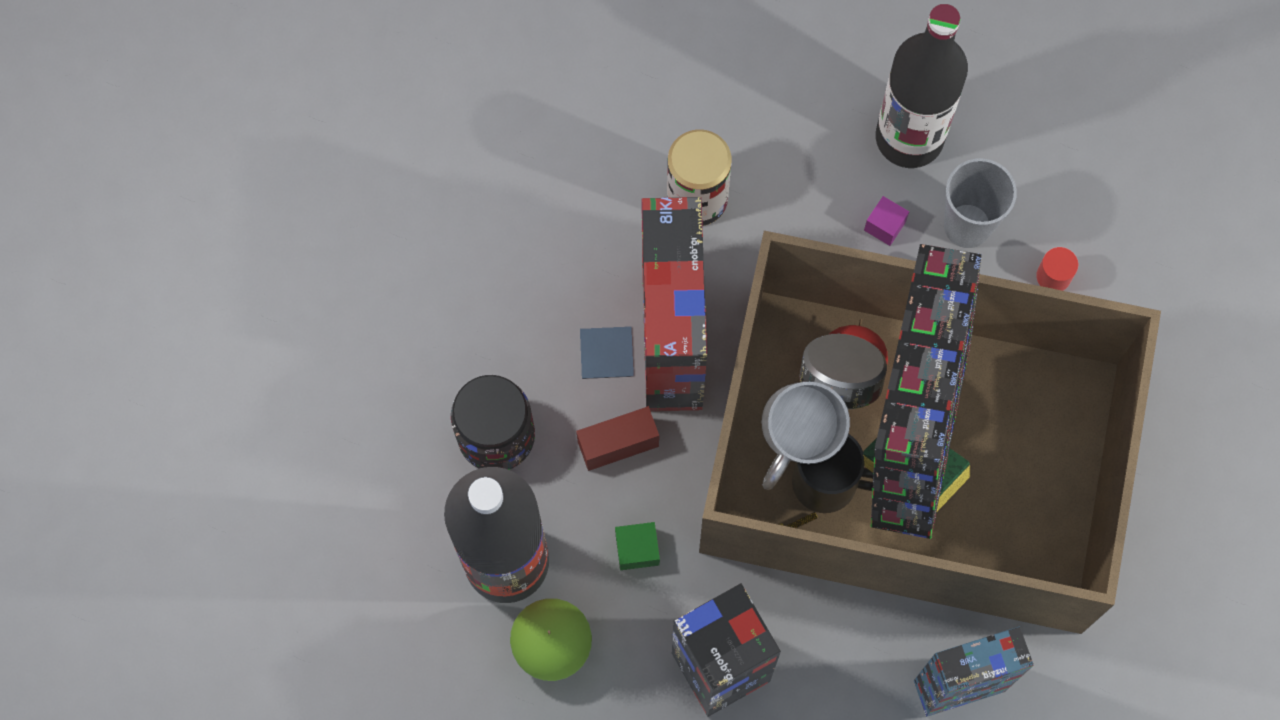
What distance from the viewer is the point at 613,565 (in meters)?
2.31

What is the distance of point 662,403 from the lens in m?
2.33

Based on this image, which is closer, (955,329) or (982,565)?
(955,329)

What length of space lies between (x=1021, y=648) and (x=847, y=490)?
0.811 feet

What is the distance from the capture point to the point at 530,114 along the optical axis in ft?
8.05

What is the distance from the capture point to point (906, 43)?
225.7 cm

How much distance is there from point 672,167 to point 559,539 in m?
0.40

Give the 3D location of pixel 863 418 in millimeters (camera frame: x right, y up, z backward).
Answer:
(235, -61, -2352)

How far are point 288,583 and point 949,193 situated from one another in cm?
79.8

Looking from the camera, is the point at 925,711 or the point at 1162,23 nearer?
the point at 925,711

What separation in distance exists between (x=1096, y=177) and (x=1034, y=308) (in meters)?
0.25

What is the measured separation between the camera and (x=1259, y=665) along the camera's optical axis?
2.28m

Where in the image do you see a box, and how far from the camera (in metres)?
[673,303], 2.175 metres

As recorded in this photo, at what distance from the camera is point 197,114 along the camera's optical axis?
245.6cm

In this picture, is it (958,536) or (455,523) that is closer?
(455,523)

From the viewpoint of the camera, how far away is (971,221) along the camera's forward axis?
2.31 m

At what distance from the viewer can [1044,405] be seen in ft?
7.73

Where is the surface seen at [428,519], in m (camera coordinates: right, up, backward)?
(-0.220, -0.166, -2.327)

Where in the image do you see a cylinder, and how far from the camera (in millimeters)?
(1057, 268), 2358 millimeters
